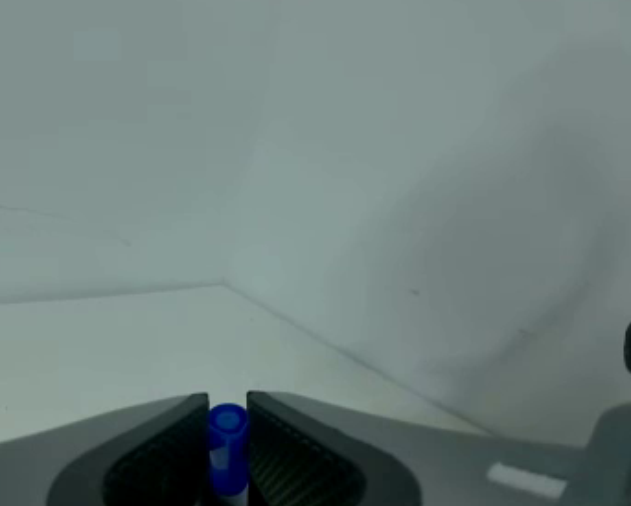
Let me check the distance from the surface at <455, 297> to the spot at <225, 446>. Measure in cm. 43.3 cm
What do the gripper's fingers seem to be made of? They seem to be made of dark plastic or rubber.
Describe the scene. A gripper with two dark, ridged fingers holds a small blue cylindrical object at the bottom of the view. Beyond it is a plain, pale corner where white walls meet a light flat surface. A soft shadow falls across the wall on the right.
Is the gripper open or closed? Mostly closed, around an object
